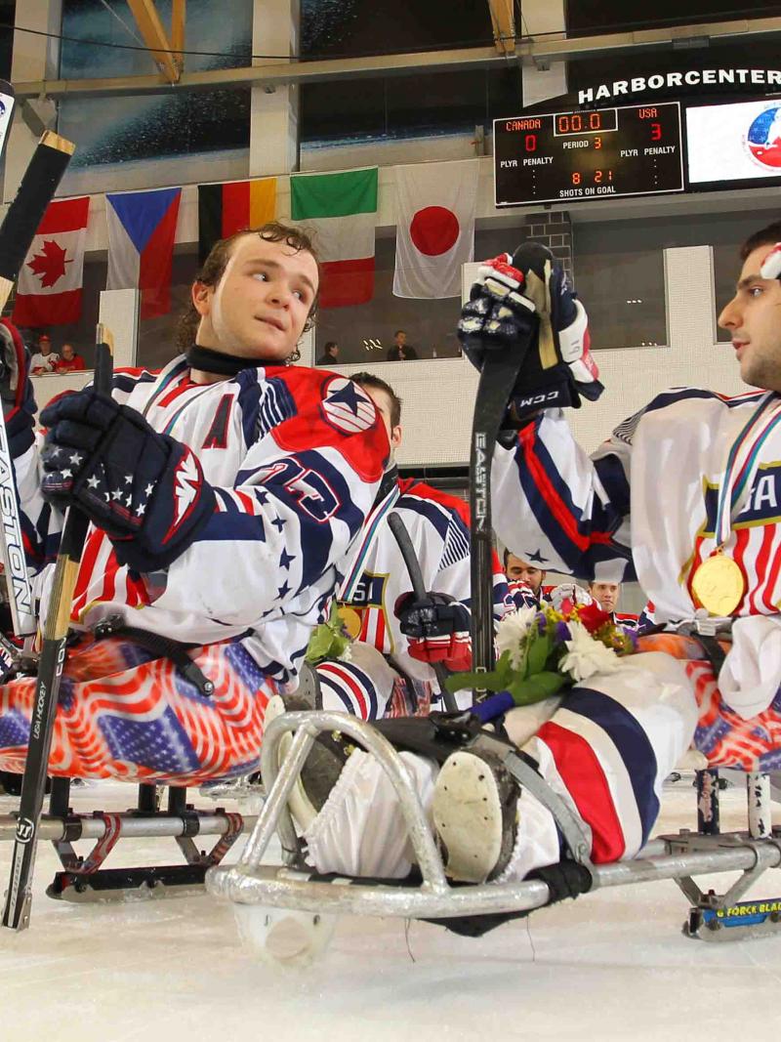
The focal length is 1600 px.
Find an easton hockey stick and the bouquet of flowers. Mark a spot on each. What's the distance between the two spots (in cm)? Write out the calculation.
Easton hockey stick: pixel (479, 484), depth ≈ 276.2 cm
Bouquet of flowers: pixel (549, 651), depth ≈ 247.7 cm
Difference across the image ≈ 28.0 cm
Depth difference = 276.2 - 247.7 = 28.5 cm
Total distance = √(difference across the image² + depth difference²) = √(28.0² + 28.5²) = 40.0 cm
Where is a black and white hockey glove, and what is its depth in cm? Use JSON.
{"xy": [124, 478], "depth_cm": 238.0}
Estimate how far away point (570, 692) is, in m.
2.464
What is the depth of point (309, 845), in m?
2.221
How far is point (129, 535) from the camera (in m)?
2.433
